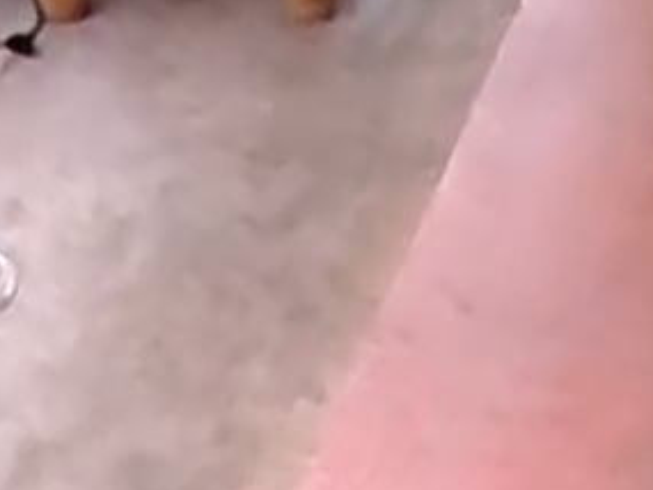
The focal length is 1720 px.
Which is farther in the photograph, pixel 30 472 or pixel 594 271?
pixel 594 271

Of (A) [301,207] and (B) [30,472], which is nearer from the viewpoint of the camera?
(B) [30,472]

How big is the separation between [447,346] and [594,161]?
26.6 centimetres

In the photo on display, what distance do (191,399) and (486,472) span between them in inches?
9.81

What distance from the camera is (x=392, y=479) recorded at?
1.227 meters

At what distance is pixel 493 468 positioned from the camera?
124.0cm

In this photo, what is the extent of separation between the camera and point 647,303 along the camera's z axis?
1.408 metres

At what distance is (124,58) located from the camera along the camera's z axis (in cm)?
171.5

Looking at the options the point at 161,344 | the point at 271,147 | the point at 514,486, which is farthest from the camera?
the point at 271,147

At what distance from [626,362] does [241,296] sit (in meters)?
0.315

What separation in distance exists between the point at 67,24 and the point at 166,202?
0.352 metres

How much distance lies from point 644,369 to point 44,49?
73.0 cm

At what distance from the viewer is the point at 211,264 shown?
145.3cm

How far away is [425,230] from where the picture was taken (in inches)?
58.18

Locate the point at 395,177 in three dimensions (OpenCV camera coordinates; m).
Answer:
(0.063, -0.061, 1.565)

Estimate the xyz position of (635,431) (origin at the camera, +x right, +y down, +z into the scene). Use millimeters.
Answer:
(232, 140, 1281)

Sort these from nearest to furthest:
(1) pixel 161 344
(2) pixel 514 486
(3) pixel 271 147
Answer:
(2) pixel 514 486 < (1) pixel 161 344 < (3) pixel 271 147

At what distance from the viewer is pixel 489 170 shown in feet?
5.030

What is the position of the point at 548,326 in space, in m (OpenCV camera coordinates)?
(0.181, 0.066, 1.393)

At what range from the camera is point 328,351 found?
1351 millimetres

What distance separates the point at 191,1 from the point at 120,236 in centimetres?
45.4

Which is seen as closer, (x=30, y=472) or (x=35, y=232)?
(x=30, y=472)

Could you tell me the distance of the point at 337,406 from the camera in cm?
132.2
